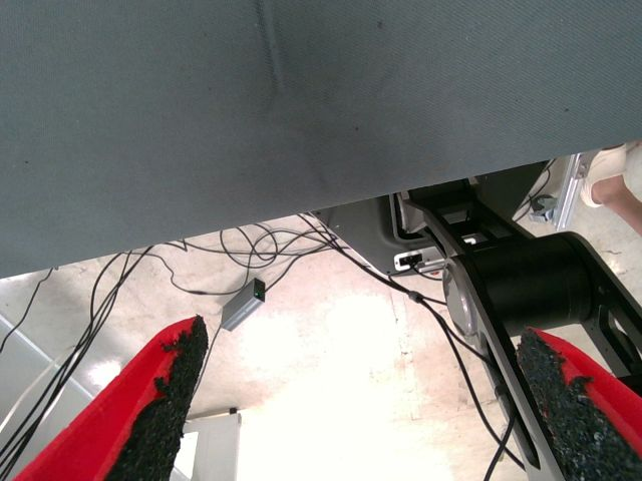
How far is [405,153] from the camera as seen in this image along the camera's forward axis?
19.8 cm

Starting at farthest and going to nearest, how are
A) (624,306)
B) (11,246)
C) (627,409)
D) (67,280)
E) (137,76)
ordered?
(67,280) > (624,306) > (11,246) > (137,76) > (627,409)

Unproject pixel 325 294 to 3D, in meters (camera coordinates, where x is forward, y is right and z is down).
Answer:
(1.547, -0.010, 0.197)

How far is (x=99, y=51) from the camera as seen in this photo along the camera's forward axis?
0.154 m

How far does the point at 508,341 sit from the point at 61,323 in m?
1.608

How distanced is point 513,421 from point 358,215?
1.876 feet

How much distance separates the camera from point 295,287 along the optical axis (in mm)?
1504

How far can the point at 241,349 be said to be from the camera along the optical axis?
1709mm

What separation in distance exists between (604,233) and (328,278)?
3.528ft

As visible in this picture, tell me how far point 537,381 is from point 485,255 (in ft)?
1.500

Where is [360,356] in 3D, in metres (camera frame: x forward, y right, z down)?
(1.832, 0.154, 0.526)

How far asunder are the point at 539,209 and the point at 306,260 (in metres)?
0.824

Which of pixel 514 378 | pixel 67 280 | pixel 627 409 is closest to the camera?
pixel 627 409

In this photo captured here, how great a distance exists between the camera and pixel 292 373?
6.118 ft

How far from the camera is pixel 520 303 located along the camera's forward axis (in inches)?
18.86

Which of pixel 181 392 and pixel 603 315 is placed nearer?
pixel 181 392

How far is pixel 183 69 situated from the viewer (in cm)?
16.2

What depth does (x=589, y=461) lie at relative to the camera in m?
0.072

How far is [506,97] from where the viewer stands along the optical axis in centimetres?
18.6

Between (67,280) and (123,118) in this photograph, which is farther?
(67,280)

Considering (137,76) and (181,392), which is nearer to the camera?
(181,392)

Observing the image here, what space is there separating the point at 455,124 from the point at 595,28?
0.070 meters

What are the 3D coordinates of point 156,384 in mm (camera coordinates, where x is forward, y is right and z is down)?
(72, -32, 26)
